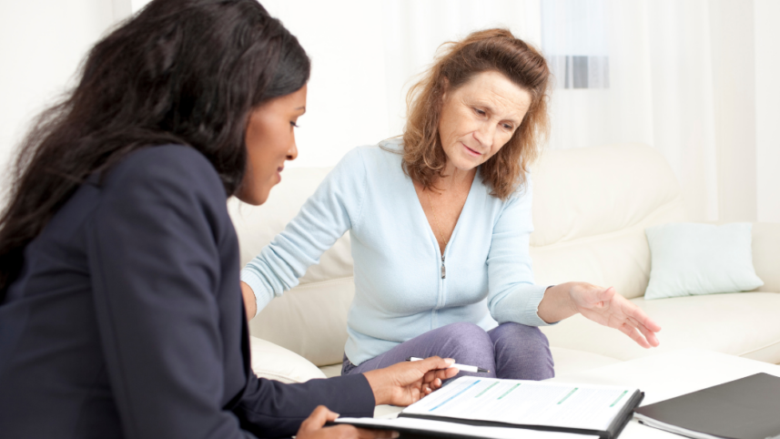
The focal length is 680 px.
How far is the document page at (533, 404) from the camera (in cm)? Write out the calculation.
Opposite edges: (424, 396), (624, 411)
Actual size: about 25.3 cm
Size in the image = sqrt((624 - 424)^2 + (411 - 396)^2) = 201 px
Depth = focal length * actual size / size in the image = 680 * 25.3 / 201 = 85.6 cm
